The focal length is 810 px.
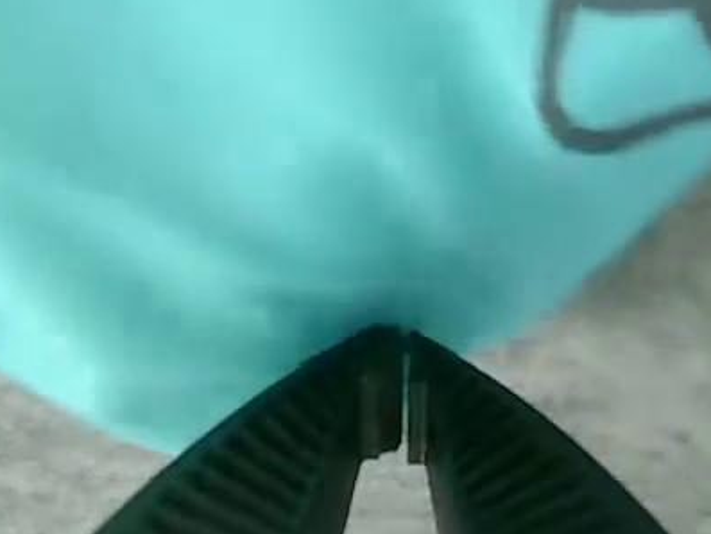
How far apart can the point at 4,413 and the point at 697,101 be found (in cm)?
14.9

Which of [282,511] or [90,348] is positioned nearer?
[282,511]

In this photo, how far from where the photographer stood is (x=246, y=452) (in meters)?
0.104

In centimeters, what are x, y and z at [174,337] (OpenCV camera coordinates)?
(-3.1, 1.2, 14.7)

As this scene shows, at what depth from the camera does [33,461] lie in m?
0.188

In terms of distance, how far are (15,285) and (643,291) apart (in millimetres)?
105

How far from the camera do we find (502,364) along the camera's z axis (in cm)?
13.8

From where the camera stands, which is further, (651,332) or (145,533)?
(651,332)

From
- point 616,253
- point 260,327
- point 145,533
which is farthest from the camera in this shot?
point 260,327

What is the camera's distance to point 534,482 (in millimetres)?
97

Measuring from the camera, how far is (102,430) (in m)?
0.177

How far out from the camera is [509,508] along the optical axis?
0.094 metres

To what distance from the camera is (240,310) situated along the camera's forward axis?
141 millimetres

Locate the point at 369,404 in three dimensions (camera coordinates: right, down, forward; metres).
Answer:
(0.002, 0.020, 0.121)

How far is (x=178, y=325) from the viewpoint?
145 mm

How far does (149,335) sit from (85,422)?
0.039 m

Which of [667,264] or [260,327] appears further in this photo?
[260,327]

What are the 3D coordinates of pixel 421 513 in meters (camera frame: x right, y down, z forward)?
(0.014, 0.053, 0.175)

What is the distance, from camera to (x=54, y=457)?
185 mm

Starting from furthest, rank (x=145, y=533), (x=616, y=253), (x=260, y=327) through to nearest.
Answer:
(x=260, y=327), (x=616, y=253), (x=145, y=533)

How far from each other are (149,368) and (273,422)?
49 millimetres
